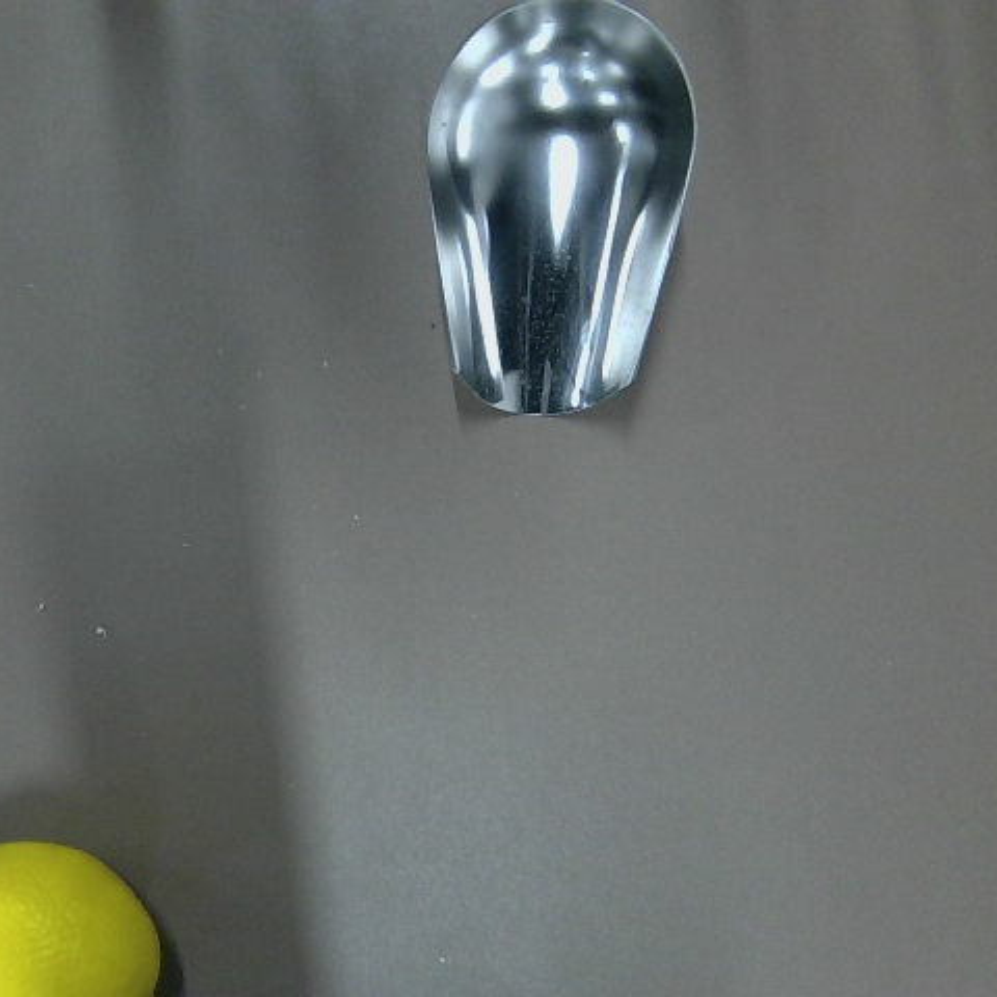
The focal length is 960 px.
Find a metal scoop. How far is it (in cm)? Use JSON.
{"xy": [563, 119], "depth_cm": 35.6}
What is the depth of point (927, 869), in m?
0.379
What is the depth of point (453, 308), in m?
0.374
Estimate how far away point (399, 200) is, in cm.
38.5
